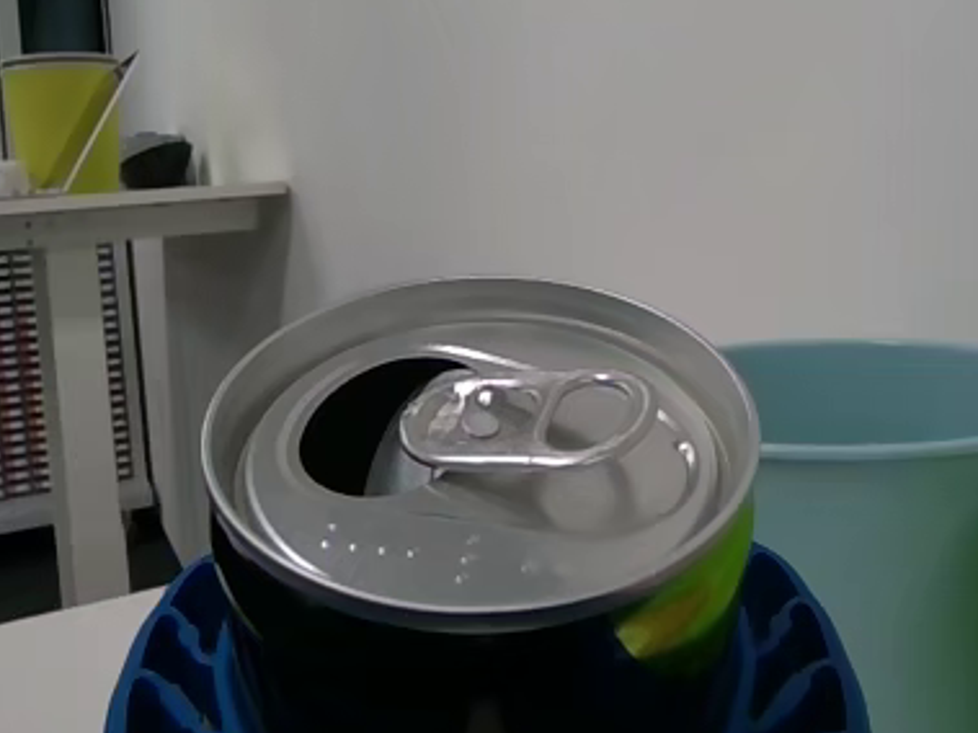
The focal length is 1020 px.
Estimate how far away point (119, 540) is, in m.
1.476
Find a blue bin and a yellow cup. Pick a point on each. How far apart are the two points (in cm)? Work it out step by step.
Blue bin: pixel (901, 491), depth ≈ 26.4 cm
Yellow cup: pixel (50, 114), depth ≈ 169.3 cm
Offset in the image plane ≈ 86.6 cm
Depth offset = 169.3 - 26.4 = 142.9 cm
Straight-line distance = √(offset in the image plane² + depth offset²) = √(86.6² + 142.9²) = 167.1 cm
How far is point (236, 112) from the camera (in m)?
1.752
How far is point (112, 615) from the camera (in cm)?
73.0
